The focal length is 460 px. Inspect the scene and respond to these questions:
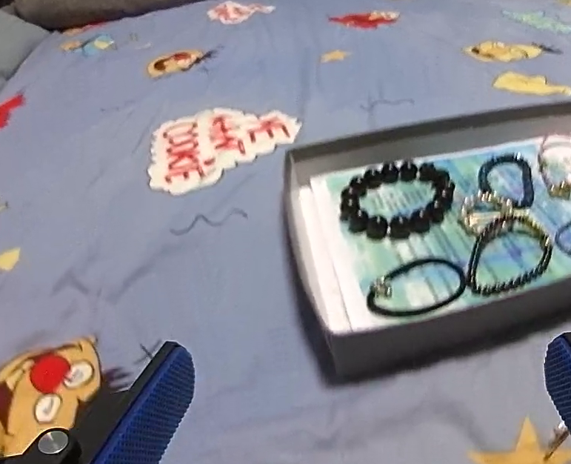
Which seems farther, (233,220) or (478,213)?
(233,220)

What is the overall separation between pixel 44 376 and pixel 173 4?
103.1 centimetres

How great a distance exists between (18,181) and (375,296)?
0.390 metres

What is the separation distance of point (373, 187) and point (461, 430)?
0.678 ft

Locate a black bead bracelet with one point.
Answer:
(398, 201)

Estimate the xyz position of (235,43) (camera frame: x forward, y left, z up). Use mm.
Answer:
(706, 92, 307)

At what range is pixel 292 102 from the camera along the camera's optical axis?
1.622 ft

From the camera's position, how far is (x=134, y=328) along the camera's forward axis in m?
0.269

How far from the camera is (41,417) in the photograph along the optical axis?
21.6 cm

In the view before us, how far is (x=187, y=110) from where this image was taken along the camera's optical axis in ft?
1.673

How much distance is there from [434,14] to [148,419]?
2.823ft

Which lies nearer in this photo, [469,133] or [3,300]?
[3,300]

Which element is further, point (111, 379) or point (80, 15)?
point (80, 15)

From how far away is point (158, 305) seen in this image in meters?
0.283

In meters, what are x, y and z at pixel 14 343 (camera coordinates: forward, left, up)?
(0.265, 0.188, -0.075)

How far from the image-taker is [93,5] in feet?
3.286

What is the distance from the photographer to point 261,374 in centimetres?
23.3

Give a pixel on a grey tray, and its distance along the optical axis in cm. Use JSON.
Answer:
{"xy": [509, 307], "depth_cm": 20.4}

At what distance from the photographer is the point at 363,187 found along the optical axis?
34.2cm
